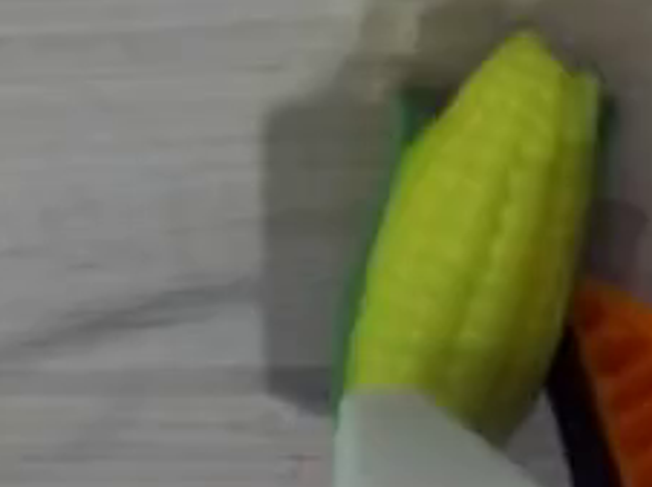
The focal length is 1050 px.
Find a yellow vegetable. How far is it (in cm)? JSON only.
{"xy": [486, 217], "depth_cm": 18.1}
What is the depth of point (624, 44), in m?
0.175
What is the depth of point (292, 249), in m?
0.197
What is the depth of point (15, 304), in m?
0.205
